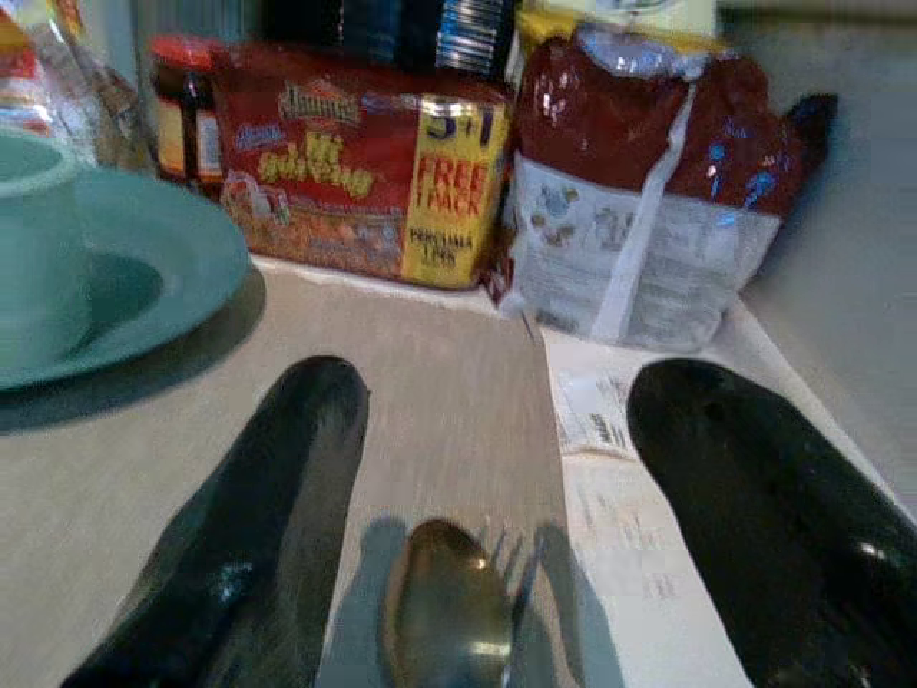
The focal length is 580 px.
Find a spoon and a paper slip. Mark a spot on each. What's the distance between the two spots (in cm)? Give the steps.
Spoon: pixel (443, 619), depth ≈ 17.0 cm
Paper slip: pixel (616, 473), depth ≈ 25.4 cm
Difference in the image plane ≈ 7.7 cm
Depth difference = 25.4 − 17.0 = 8.4 cm
Total distance = √(difference in the image plane² + depth difference²) = √(7.7² + 8.4²) = 11.4 cm
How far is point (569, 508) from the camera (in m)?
0.23
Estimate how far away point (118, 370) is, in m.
0.25
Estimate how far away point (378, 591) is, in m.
0.19
